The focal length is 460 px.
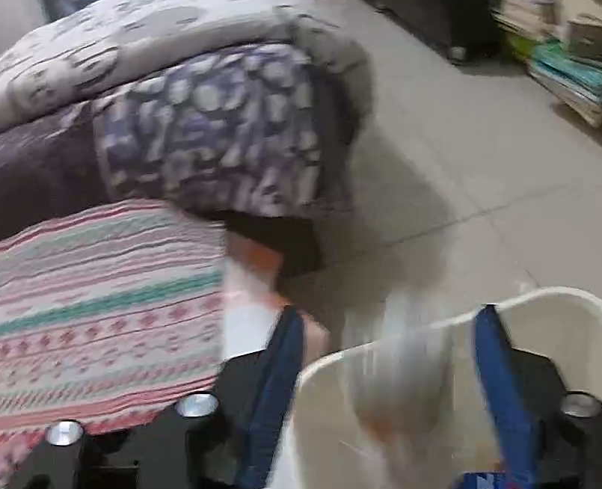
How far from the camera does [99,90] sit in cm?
56.5

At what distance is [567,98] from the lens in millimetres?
785

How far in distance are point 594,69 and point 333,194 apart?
58.3 centimetres

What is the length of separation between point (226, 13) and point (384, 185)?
43.4 cm

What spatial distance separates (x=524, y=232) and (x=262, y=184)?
42.3cm

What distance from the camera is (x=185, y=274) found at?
39.5 cm

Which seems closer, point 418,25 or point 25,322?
point 25,322

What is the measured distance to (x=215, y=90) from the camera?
51.7 cm

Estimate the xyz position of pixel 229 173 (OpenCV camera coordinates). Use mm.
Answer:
(-84, -81, 527)

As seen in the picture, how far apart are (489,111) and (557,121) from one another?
16.0cm

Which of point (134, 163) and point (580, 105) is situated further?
point (580, 105)

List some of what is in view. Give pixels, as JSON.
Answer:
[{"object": "blurred white crumpled wrapper", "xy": [404, 383]}]

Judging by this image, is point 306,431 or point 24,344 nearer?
point 306,431

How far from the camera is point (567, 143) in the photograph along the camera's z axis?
79.1cm

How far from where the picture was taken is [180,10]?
623mm

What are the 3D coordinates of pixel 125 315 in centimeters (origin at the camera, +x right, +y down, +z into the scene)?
(-15.3, 6.2, 37.4)

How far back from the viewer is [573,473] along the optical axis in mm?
57

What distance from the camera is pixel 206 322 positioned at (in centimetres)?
34.9
